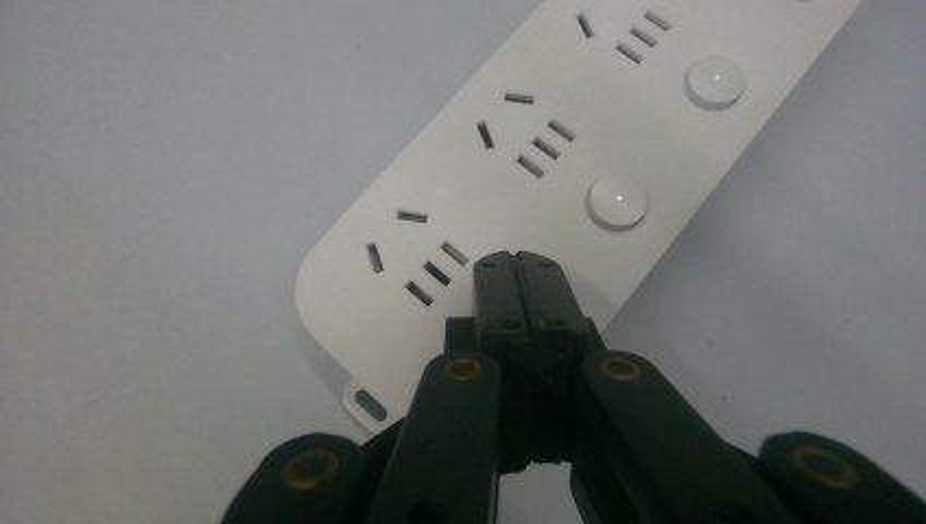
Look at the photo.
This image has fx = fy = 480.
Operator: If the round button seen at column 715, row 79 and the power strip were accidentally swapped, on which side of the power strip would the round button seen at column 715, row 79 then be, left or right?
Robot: left
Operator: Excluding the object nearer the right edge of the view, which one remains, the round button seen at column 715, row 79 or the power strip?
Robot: the power strip
